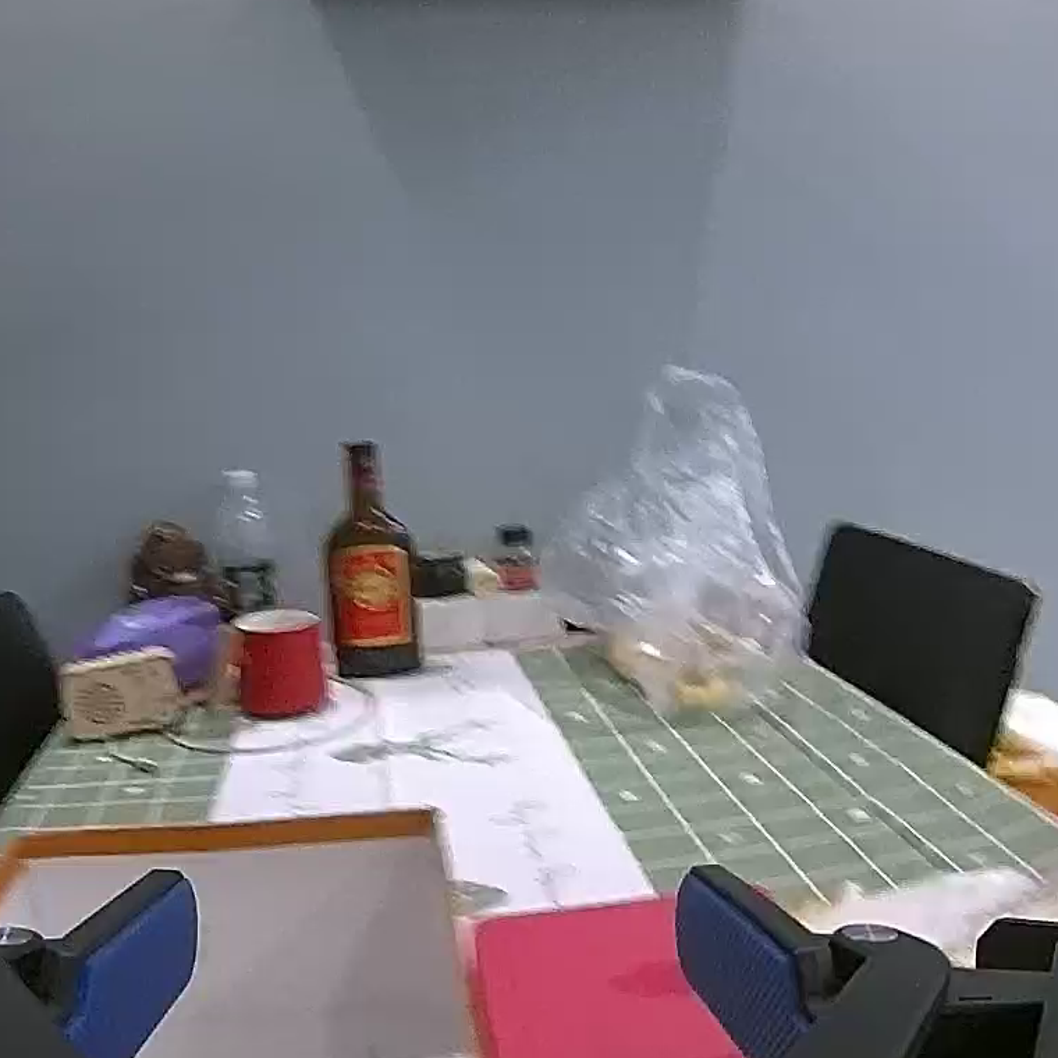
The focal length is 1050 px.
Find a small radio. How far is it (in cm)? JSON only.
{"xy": [119, 692], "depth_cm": 98.2}
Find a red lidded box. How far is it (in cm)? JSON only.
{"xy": [613, 1019], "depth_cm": 31.6}
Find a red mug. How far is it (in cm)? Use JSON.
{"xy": [281, 664], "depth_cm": 99.9}
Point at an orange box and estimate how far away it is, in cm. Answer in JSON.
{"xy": [279, 964], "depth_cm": 51.0}
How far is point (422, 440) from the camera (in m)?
1.268
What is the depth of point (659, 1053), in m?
0.295
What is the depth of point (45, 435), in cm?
120.6
